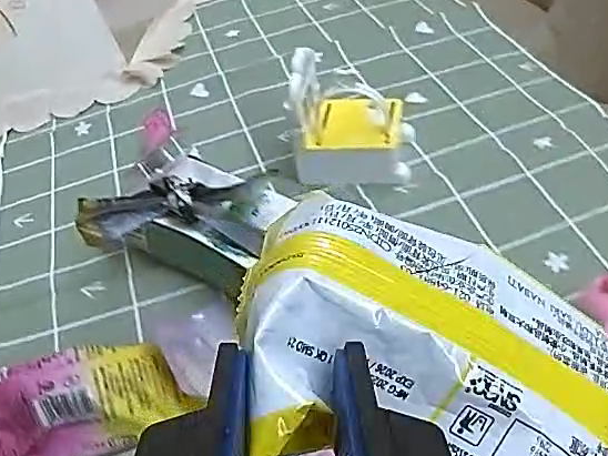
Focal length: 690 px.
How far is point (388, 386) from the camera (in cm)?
11.8
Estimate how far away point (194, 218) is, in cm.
37.4
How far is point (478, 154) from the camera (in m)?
0.430
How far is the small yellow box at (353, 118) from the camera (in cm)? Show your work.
True size ≈ 7.1 cm
Endpoints: (294, 118), (404, 118)
Apparent size = 404 − 294 = 110 px
Depth = focal length × true size / apparent size = 690 × 7.1 / 110 = 44.5 cm
